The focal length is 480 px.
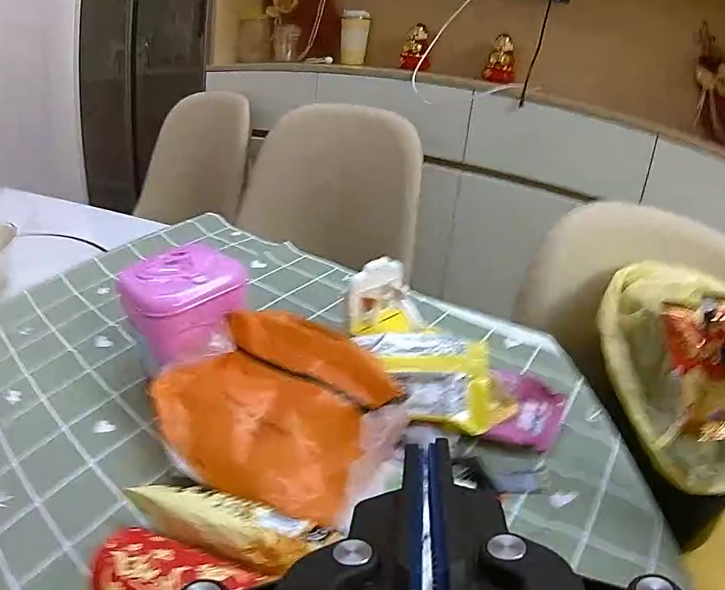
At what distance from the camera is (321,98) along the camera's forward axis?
1169 millimetres

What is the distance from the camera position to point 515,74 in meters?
1.163

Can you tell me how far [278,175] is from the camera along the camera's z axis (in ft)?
3.414

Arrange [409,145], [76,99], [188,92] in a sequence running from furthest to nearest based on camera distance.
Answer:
[76,99] → [188,92] → [409,145]

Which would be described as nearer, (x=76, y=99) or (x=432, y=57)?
(x=432, y=57)

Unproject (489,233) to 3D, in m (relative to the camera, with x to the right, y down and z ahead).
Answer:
(0.300, -0.150, 1.101)

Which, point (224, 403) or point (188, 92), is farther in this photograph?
point (188, 92)

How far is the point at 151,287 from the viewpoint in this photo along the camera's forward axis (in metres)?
0.291

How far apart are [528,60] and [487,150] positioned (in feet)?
1.215

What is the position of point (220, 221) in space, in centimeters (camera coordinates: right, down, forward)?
(-20.1, -10.6, 64.3)

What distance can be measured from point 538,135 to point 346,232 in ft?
1.550

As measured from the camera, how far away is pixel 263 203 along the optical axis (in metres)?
1.067

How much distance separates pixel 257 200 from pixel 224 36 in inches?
26.03

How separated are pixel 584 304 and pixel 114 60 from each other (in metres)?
1.828

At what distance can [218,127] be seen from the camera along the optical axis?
3.970 feet

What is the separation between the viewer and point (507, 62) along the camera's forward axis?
111.4 cm

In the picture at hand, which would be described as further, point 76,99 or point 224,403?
point 76,99

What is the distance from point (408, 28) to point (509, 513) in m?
1.356

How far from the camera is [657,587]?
0.179ft

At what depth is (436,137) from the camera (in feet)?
3.512

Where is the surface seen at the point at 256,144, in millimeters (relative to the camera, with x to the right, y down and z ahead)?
(-312, -435, 1303)

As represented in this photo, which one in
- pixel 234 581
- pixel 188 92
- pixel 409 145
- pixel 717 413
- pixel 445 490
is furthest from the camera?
pixel 188 92

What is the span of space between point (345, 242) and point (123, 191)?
1.236 m
